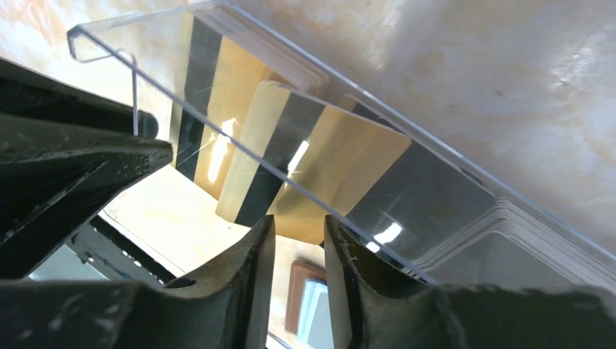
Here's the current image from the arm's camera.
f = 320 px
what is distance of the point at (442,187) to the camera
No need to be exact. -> I'd estimate 11 cm.
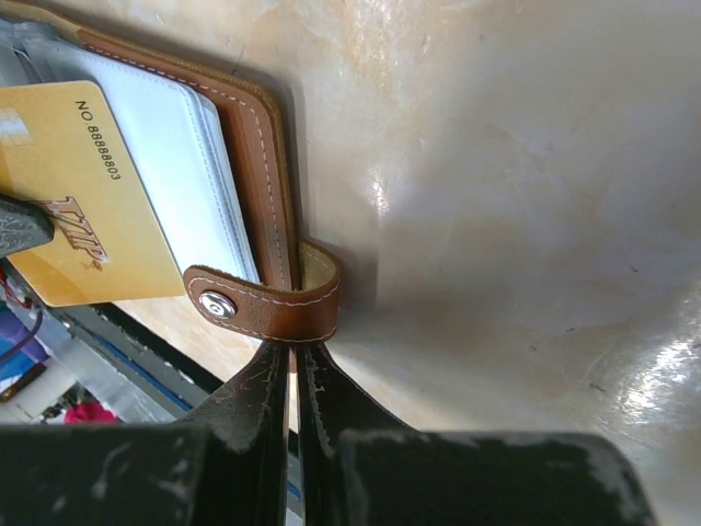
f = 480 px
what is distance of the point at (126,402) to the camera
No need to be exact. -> I'd estimate 58 cm.
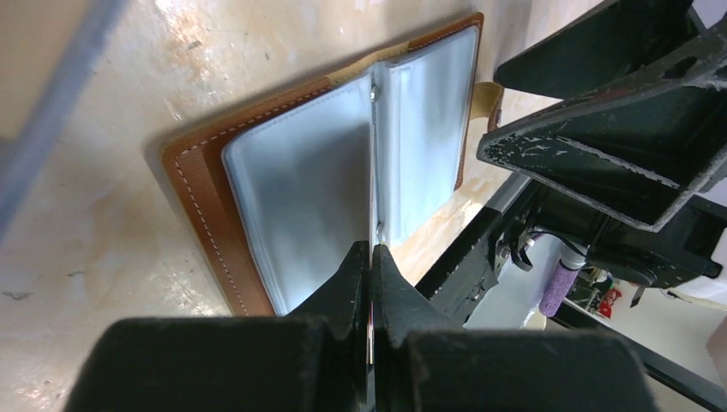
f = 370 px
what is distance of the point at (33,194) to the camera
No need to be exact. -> I'd estimate 8 cm.
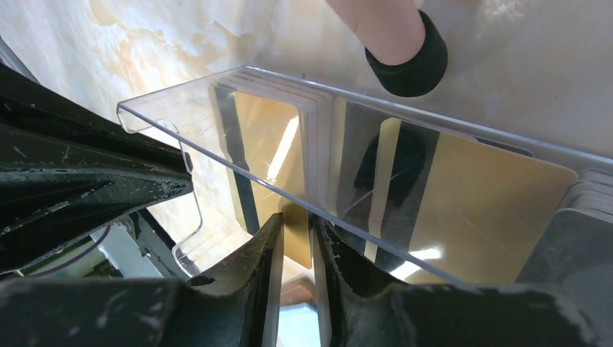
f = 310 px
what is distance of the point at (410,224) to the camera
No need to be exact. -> I'd estimate 12 cm.
